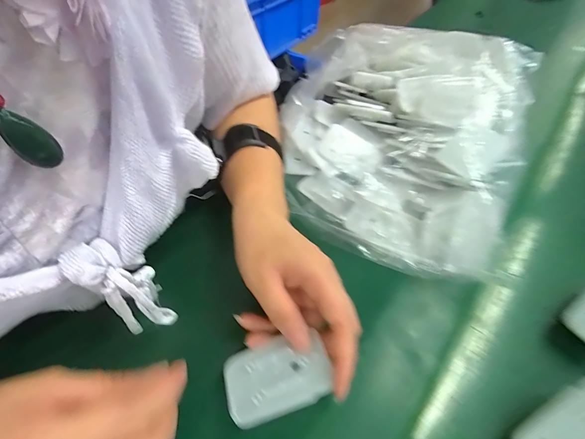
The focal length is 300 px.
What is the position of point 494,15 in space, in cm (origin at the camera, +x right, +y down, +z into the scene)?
(45.6, -46.0, 67.6)

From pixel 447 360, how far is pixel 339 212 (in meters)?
0.15

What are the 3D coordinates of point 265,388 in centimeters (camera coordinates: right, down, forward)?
(-1.8, 11.0, 19.5)

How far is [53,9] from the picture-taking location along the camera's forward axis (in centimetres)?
13.1

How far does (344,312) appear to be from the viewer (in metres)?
0.19

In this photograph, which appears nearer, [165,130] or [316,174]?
[165,130]

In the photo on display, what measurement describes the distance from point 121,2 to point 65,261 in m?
0.14

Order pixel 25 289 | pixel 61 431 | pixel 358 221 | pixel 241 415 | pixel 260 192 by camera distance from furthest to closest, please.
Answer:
pixel 358 221
pixel 260 192
pixel 241 415
pixel 25 289
pixel 61 431

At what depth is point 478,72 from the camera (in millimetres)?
314

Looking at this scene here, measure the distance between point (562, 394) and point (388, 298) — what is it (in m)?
0.11

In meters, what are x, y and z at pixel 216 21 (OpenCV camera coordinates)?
(-0.055, -0.141, 0.214)

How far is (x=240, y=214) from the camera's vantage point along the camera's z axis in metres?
0.23

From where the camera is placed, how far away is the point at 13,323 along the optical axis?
7.50 inches

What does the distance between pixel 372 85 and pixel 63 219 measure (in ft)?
1.12

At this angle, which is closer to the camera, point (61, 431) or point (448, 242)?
point (61, 431)

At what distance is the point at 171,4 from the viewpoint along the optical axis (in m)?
0.17

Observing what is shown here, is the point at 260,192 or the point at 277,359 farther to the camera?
the point at 260,192

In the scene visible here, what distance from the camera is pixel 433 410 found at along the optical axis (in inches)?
7.98

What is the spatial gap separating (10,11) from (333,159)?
0.26 metres

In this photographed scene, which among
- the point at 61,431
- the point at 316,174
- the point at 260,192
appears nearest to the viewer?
the point at 61,431

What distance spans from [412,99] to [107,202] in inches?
11.85

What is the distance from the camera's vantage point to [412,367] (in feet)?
0.71

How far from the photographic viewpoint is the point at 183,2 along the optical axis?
0.574ft
